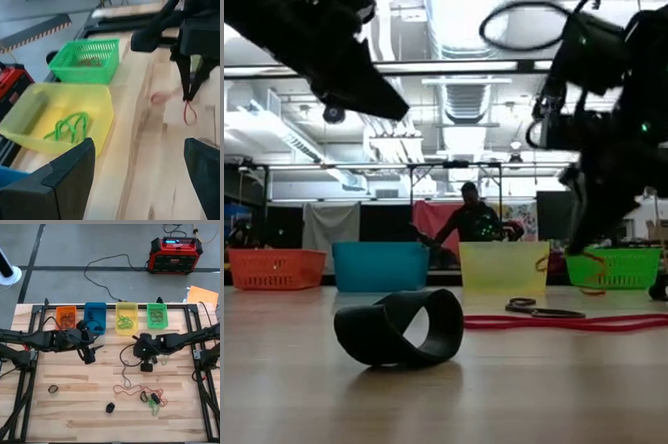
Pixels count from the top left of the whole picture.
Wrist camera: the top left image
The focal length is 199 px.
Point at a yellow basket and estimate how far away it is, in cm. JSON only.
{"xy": [63, 116], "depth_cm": 42.2}
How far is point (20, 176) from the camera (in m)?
0.289
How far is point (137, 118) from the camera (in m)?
0.376
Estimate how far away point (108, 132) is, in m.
0.370
